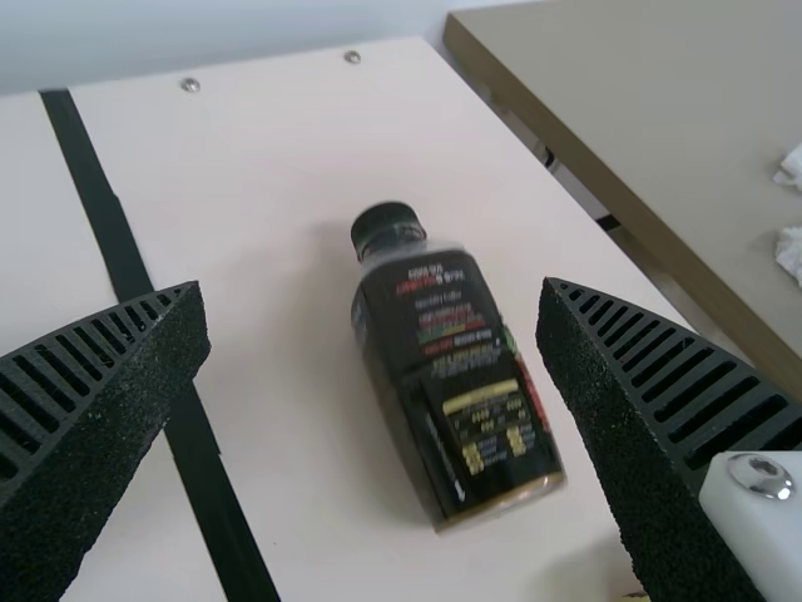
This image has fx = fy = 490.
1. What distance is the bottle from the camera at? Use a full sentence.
Along the camera's viewing axis, the bottle is 7.9 inches out.
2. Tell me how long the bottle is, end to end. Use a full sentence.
Physically, the bottle is about 6.2 inches in length.
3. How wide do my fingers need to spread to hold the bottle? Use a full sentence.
The bottle is roughly 2.6 inches across.
